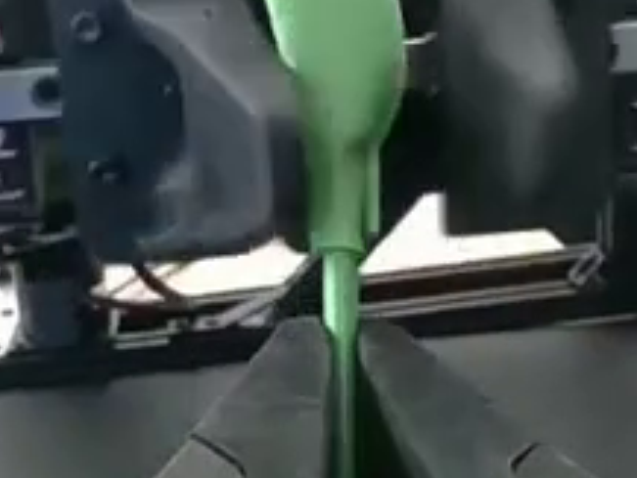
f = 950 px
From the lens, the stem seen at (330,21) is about 11cm away.
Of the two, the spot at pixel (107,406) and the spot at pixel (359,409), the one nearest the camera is the spot at pixel (359,409).
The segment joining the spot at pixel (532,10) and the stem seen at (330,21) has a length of 5cm.
